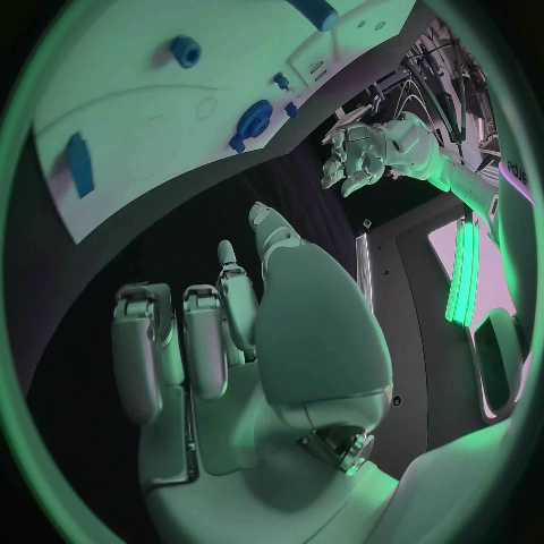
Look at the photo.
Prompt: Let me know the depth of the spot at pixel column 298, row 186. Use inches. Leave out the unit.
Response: 46.4

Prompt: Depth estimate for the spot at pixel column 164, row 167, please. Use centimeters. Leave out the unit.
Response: 13.2

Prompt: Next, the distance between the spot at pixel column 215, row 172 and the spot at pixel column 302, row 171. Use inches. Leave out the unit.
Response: 51.2

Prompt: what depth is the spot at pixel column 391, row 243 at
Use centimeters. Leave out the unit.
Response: 211.2

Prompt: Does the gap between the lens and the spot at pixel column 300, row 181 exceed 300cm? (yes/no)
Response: no

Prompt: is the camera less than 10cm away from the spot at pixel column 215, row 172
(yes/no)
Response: no

